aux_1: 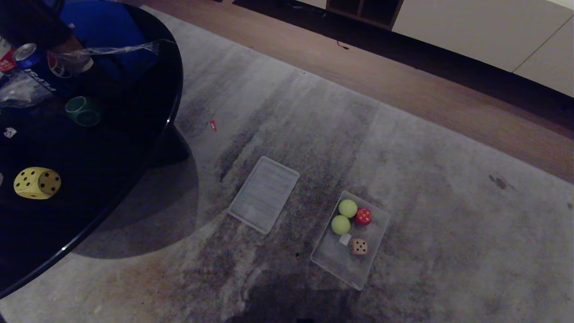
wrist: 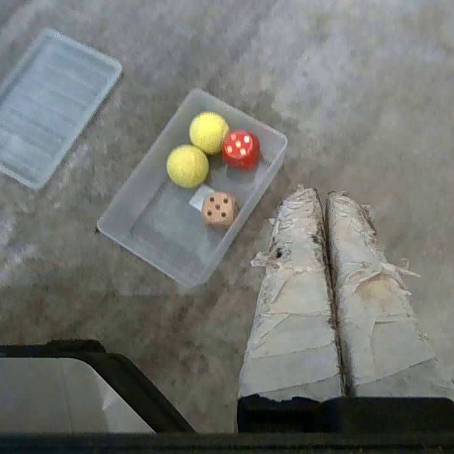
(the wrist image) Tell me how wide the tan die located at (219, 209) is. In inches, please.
2.1 in

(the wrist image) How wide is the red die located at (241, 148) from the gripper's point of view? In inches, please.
2.4 in

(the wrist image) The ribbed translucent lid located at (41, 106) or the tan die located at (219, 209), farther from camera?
the ribbed translucent lid

